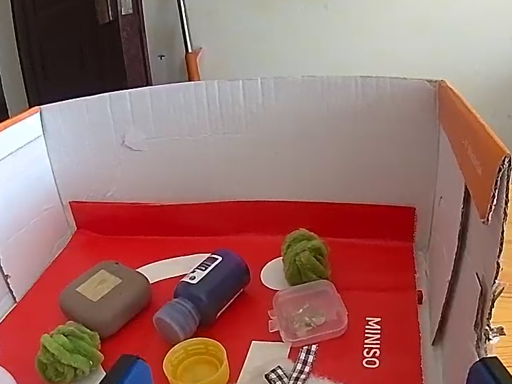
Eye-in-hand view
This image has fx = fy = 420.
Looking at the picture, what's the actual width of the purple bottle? From the image, the width of the purple bottle is estimated at 2.7 cm.
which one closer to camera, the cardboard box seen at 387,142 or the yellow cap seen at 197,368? The nearer to the camera, of the cardboard box seen at 387,142 and the yellow cap seen at 197,368, is the yellow cap.
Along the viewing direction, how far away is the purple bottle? The purple bottle has a depth from the camera of 21.4 cm.
